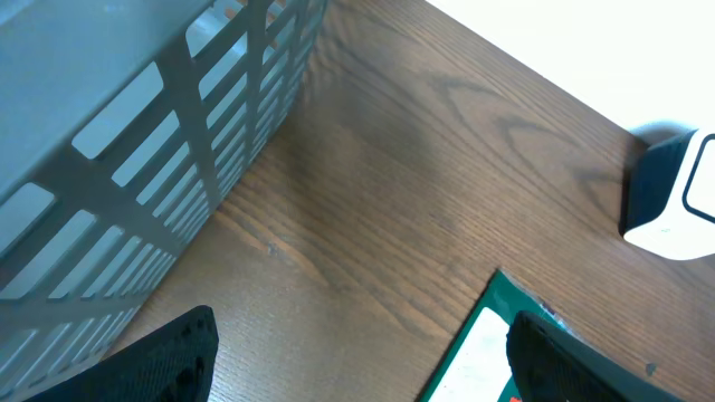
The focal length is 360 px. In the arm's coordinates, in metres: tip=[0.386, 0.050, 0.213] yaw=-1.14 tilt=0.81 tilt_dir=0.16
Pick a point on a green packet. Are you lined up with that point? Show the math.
Green packet: pixel (473, 373)
Where the gripper would land if it went straight down: (285, 322)
Error right in the picture ≈ 0.168 m
Error up in the picture ≈ -0.042 m
Picture right, in the arm's axes = (cos(yaw), sin(yaw)) = (cos(-1.14), sin(-1.14)) = (0.418, -0.909)
Picture up, in the arm's axes = (-sin(yaw), cos(yaw)) = (0.909, 0.418)
Move = error right * picture right + error up * picture up = 0.168 * (0.418, -0.909) + (-0.042) * (0.909, 0.418) = (0.032, -0.170) m
New position = tip + move = (0.386, 0.050) + (0.032, -0.170) = (0.418, -0.120) m
Distance to move = sqrt(0.032^2 + (-0.170)^2) = 0.173 m
Lined up (within 0.02 m)? 0.173 >= 0.02, so no
